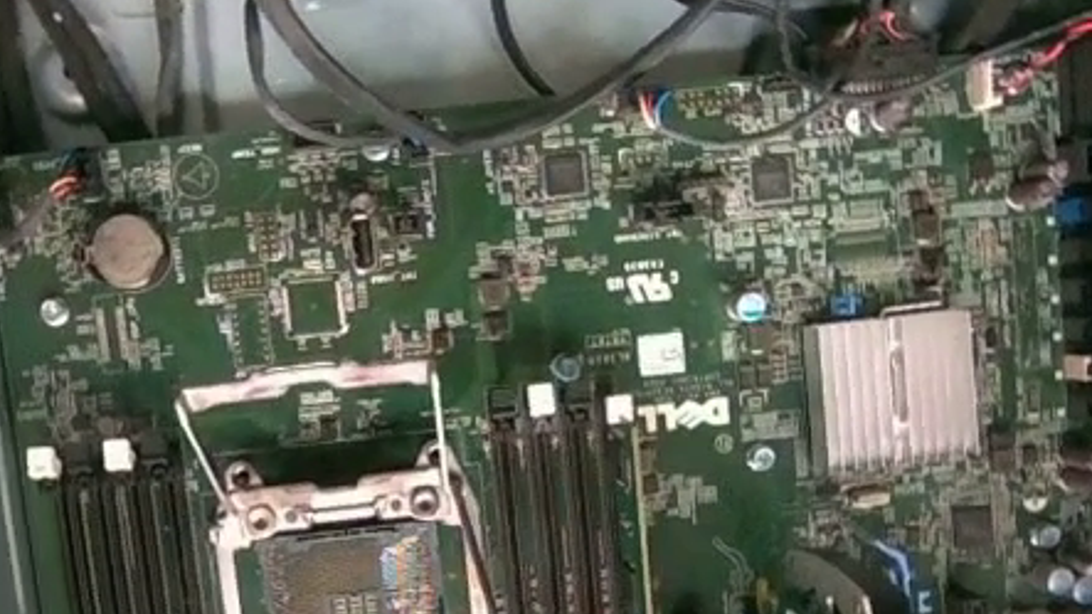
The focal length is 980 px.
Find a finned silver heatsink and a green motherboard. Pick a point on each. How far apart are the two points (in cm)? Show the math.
Finned silver heatsink: at (893, 378), depth ≈ 27.5 cm
Green motherboard: at (664, 366), depth ≈ 28.1 cm
Difference in the image plane ≈ 6.4 cm
Depth difference = 28.1 - 27.5 = 0.6 cm
Straight-line distance = √(difference in the image plane² + depth difference²) = √(6.4² + 0.6²) = 6.4 cm
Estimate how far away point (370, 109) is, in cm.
22.9
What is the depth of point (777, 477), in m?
0.285
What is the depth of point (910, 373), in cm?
27.3
